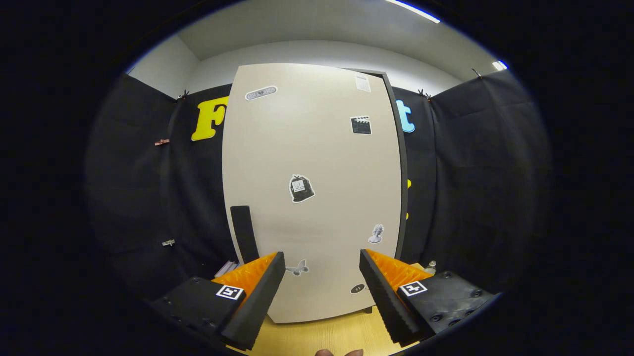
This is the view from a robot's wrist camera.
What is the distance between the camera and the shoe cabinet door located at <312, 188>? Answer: Measured from the camera, the shoe cabinet door located at <312, 188> is 30.6 cm away.
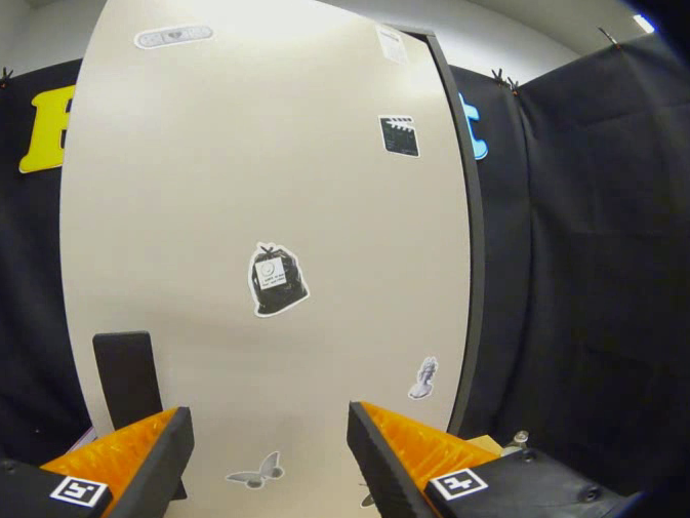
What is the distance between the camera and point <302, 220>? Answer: Measured from the camera, point <302, 220> is 27.5 cm away.
